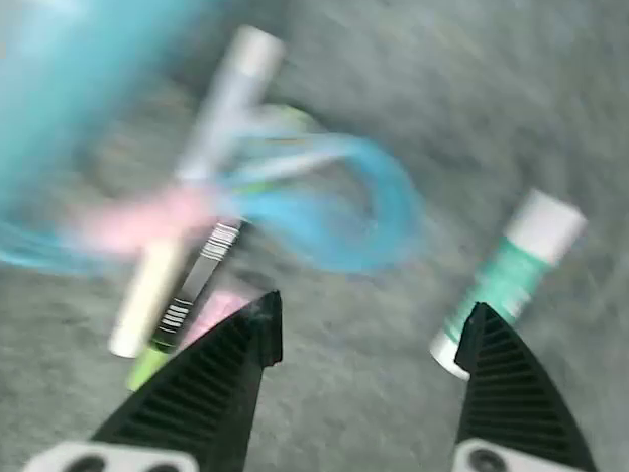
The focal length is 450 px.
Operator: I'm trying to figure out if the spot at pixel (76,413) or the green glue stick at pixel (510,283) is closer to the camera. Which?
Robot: the green glue stick at pixel (510,283)
